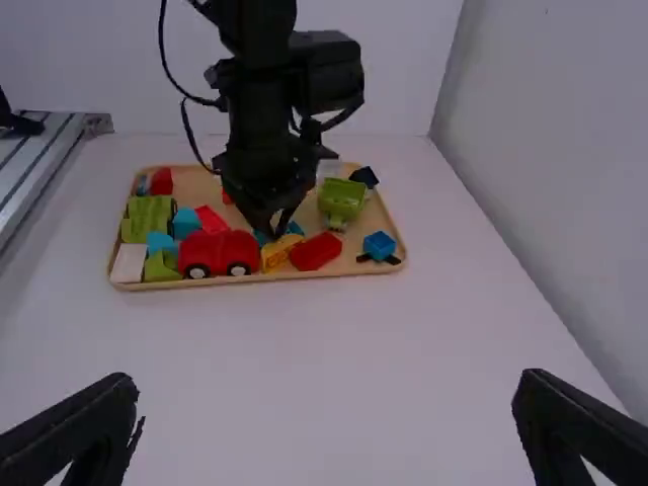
the yellow block observed depth: 48.6 cm
depth reading for the red car: 47.7 cm
the red car longest visible dimension: 9.4 cm
viewer distance to the wooden tray: 62.1 cm
